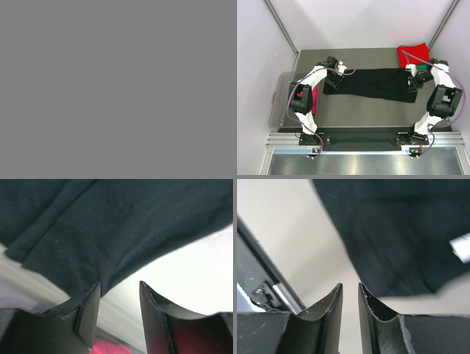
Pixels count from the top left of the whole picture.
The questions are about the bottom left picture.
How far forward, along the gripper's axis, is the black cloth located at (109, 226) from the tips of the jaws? About 6.3 centimetres along the axis.
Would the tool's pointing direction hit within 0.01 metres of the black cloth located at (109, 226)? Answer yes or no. No.
